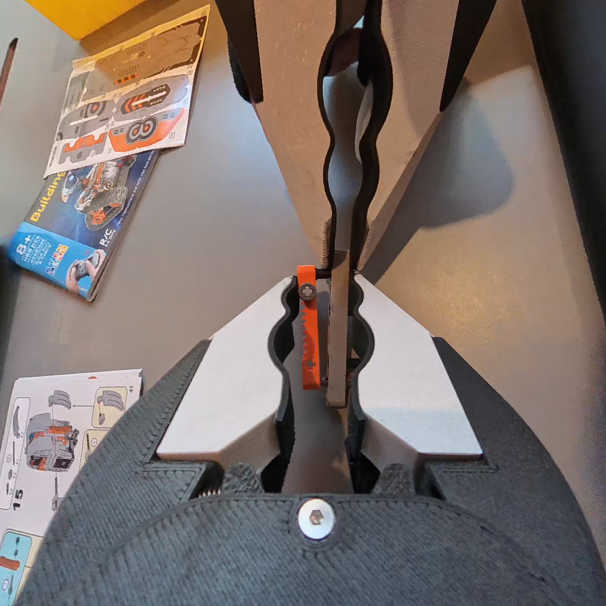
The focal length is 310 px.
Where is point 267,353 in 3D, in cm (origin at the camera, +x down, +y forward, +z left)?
(1.5, 9.0, 1.0)

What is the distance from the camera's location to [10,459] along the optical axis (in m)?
0.23

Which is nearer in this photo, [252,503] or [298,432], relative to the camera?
[252,503]

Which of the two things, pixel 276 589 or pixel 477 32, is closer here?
pixel 276 589

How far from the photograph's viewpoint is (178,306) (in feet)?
0.65

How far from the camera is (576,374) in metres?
0.11

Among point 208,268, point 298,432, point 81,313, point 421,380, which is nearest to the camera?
point 421,380

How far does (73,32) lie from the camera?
32.9 centimetres

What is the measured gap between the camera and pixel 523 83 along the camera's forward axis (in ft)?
0.46

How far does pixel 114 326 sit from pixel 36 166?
0.21 m

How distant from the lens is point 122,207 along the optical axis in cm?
24.0

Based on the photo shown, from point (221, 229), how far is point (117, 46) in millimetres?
251

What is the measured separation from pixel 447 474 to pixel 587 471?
0.288 ft

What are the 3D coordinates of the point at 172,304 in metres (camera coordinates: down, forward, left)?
(0.001, 0.200, 0.081)

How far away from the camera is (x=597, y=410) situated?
0.10 metres

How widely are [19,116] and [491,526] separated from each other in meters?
0.51

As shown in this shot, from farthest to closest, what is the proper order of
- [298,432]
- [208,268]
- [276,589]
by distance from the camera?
[208,268], [298,432], [276,589]

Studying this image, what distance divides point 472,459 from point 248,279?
5.73 inches

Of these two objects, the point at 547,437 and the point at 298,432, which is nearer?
the point at 547,437

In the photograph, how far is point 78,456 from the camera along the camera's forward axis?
200 mm

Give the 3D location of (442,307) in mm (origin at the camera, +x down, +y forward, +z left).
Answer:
(2, 133, -63)

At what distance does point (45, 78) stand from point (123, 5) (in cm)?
12.1

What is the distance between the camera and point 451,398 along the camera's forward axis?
0.07 m
